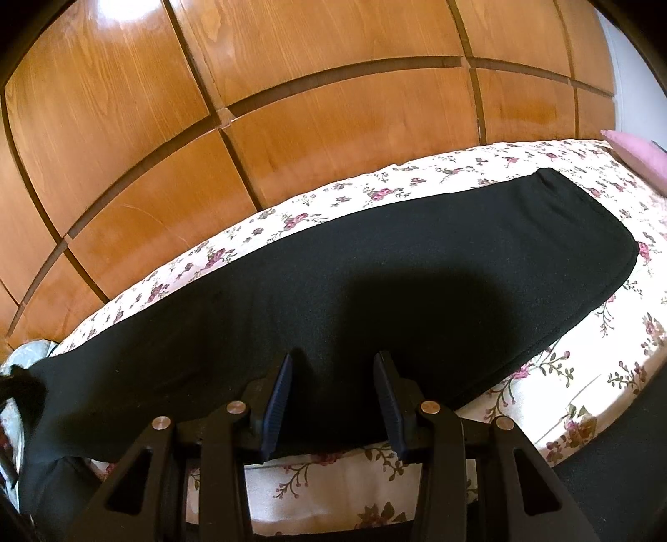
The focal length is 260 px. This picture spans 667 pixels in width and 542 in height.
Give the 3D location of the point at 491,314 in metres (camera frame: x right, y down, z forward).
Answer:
(0.081, 0.013, 0.113)

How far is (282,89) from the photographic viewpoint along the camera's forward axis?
252mm

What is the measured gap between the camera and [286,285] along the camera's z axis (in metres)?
0.168

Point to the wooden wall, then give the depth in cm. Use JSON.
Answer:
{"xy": [167, 125], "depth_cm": 24.2}

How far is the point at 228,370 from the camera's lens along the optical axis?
0.455 ft

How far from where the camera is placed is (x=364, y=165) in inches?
13.47

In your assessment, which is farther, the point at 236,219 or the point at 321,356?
the point at 236,219

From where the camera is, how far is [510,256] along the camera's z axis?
133 millimetres

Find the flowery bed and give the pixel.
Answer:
[584, 375]

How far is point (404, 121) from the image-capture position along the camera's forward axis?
0.998 ft

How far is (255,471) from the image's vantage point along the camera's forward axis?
0.099 m

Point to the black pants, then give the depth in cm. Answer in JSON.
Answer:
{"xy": [375, 284], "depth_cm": 14.6}

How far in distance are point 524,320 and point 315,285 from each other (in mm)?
124

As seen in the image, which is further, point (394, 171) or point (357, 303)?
point (394, 171)

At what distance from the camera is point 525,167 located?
21.8 centimetres

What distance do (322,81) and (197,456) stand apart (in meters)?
0.380

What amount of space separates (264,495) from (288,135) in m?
0.368

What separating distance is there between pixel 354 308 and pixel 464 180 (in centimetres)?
19.8

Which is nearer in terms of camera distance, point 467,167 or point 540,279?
point 540,279

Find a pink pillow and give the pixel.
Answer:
[638,152]

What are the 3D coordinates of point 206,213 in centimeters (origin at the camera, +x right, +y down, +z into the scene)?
(-18.8, -11.5, 34.2)
